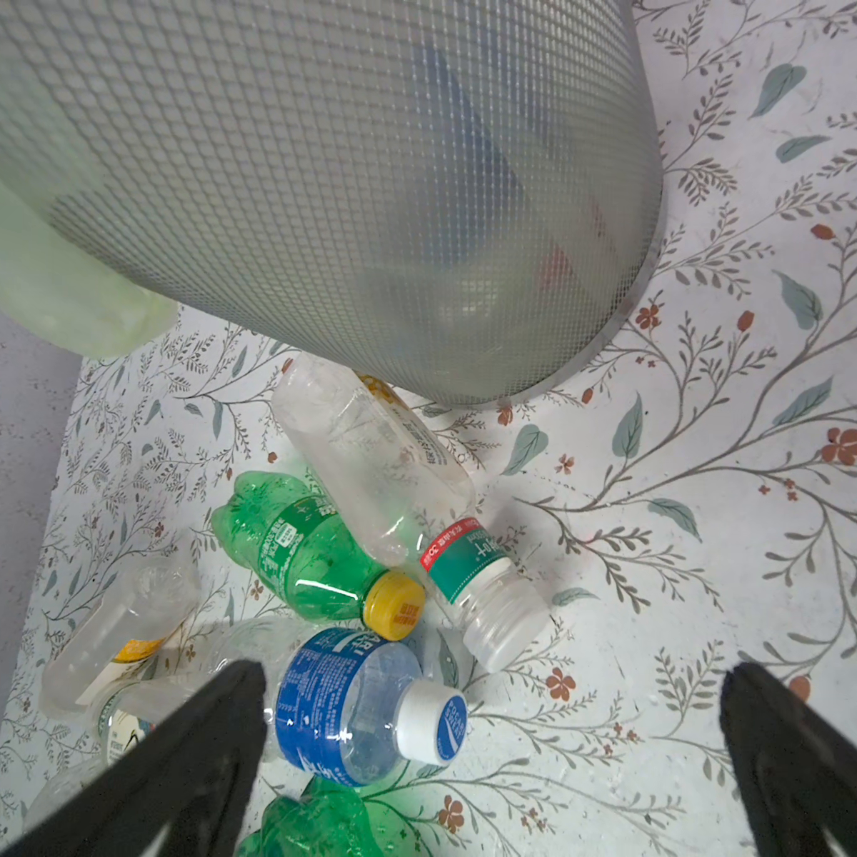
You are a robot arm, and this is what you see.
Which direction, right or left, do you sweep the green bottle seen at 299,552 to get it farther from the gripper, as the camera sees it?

left

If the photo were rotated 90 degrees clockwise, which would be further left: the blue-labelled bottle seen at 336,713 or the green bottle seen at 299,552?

the blue-labelled bottle

